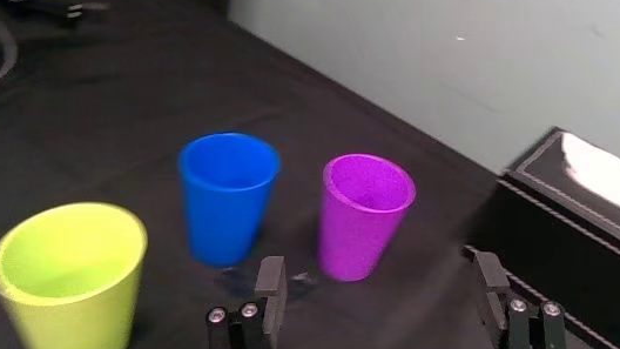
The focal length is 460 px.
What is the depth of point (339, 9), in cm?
92.7
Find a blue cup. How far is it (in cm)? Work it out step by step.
Location: (229, 170)
Endpoints: (229, 133), (229, 264)
Size in pixels = 264 - 133 = 131 px
True size: about 9.5 cm
Distance from the camera = focal length * true size / size in pixels = 460 * 9.5 / 131 = 33.4 cm
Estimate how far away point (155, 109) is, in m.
0.485
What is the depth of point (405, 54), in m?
0.858
